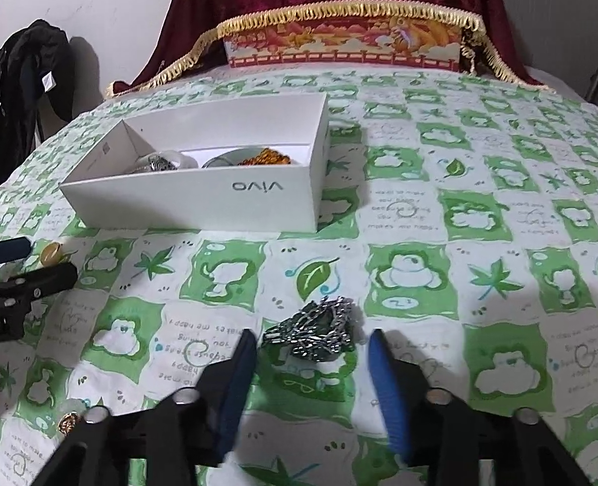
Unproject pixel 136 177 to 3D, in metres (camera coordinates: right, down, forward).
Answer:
(-0.094, -0.039, 0.159)

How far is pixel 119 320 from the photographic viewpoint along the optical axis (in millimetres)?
143

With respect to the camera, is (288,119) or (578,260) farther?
(288,119)

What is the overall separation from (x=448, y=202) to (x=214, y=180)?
0.448 ft

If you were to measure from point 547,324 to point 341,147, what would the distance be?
0.183 meters

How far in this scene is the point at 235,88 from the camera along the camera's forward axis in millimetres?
356

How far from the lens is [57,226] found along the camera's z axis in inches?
8.30

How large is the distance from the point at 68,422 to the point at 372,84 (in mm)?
401

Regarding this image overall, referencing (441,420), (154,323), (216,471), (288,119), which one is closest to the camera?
(441,420)

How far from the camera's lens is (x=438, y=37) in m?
0.359

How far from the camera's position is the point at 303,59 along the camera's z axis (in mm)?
458

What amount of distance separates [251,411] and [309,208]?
0.330 ft

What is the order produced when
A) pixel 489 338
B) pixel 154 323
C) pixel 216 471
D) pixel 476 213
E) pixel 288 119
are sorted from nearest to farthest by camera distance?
pixel 216 471
pixel 489 338
pixel 154 323
pixel 476 213
pixel 288 119

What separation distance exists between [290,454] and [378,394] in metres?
0.040

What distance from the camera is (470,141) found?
0.222 metres

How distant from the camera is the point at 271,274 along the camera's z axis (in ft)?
0.507

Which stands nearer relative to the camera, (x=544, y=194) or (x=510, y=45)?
(x=544, y=194)

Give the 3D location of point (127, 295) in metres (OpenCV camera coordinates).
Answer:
(-0.098, 0.029, 0.155)

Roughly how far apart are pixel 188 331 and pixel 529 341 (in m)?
0.162

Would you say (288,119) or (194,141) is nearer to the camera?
(288,119)

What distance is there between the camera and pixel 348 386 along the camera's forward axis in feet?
0.366

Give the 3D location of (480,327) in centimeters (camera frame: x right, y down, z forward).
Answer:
(8.2, 3.7, 11.8)

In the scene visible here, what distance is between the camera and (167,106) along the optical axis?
36.0 centimetres
